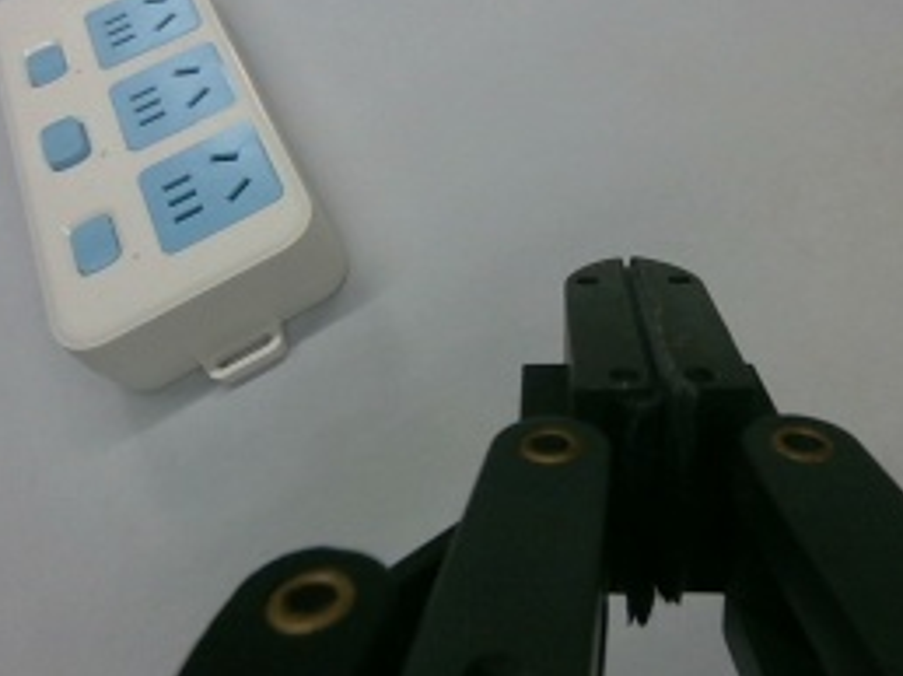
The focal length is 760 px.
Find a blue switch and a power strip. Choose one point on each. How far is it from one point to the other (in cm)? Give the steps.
Blue switch: pixel (96, 236), depth ≈ 20.0 cm
Power strip: pixel (187, 250), depth ≈ 19.4 cm
Offset across the image ≈ 2.8 cm
Depth offset = 20.0 − 19.4 = 0.6 cm
Straight-line distance = √(offset across the image² + depth offset²) = √(2.8² + 0.6²) = 2.9 cm
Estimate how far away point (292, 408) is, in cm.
20.0
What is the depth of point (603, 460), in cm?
7.0
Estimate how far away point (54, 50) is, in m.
0.244
